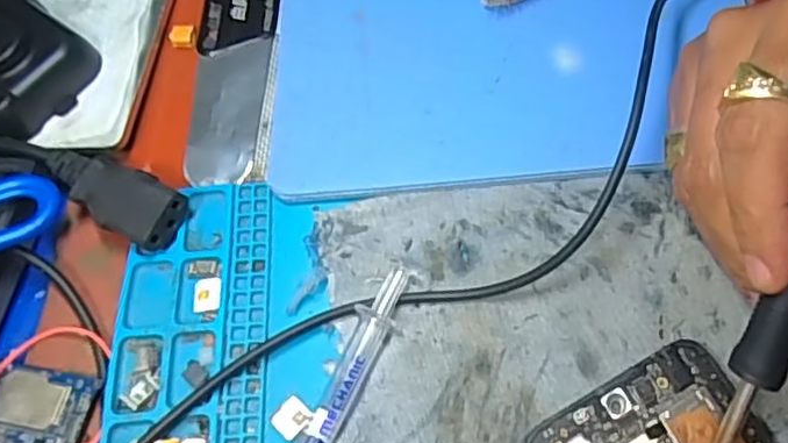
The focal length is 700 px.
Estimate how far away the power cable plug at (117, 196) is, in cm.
26.3
